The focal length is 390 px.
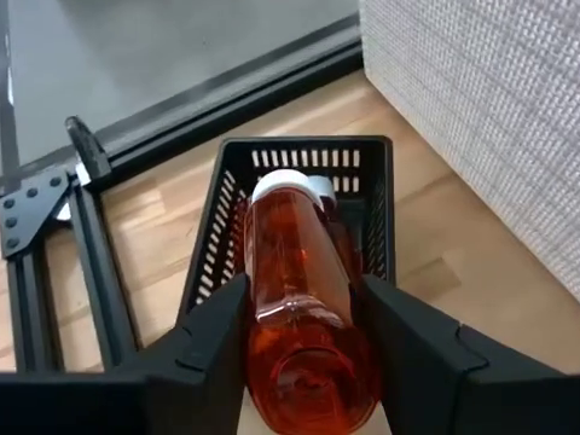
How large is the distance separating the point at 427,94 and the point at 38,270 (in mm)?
300

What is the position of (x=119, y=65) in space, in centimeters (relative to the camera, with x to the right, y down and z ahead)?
(-78.0, -69.2, 174.8)

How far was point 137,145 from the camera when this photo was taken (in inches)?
12.70

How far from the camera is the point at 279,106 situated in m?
0.345

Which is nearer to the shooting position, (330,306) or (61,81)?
(330,306)

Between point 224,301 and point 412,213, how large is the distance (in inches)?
8.58

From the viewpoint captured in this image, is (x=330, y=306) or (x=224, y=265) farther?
(x=224, y=265)

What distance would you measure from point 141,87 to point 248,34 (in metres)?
0.523

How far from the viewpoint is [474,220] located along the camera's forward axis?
0.879ft

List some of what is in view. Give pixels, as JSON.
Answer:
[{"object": "black crate", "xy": [306, 163]}]

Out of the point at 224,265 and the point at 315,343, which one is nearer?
the point at 315,343

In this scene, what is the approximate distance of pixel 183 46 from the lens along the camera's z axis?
175.2 cm

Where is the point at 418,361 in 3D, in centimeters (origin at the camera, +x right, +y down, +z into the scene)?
(2.4, 2.7, 7.3)

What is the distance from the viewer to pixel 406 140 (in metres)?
0.308

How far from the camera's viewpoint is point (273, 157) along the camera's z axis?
280 millimetres

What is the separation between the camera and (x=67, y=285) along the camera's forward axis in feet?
0.920

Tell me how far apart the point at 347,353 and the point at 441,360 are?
20mm

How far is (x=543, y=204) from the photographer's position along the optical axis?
0.217 meters
